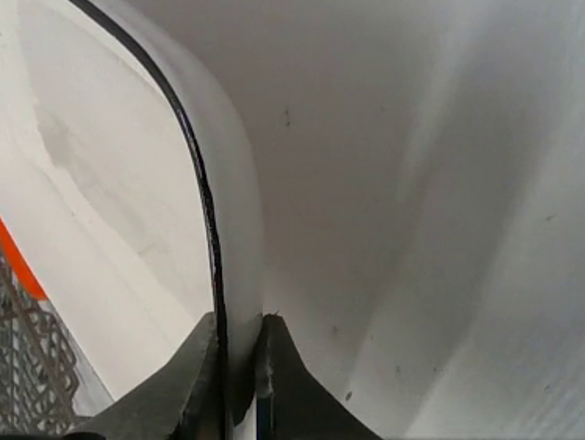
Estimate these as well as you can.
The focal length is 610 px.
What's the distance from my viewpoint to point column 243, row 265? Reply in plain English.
Point column 243, row 265 sits about 12.6 centimetres away.
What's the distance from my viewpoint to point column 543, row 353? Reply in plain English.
Point column 543, row 353 sits about 13.9 centimetres away.
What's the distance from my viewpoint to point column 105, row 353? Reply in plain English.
Point column 105, row 353 sits about 22.9 centimetres away.
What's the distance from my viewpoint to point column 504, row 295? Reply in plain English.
Point column 504, row 295 sits about 14.4 centimetres away.
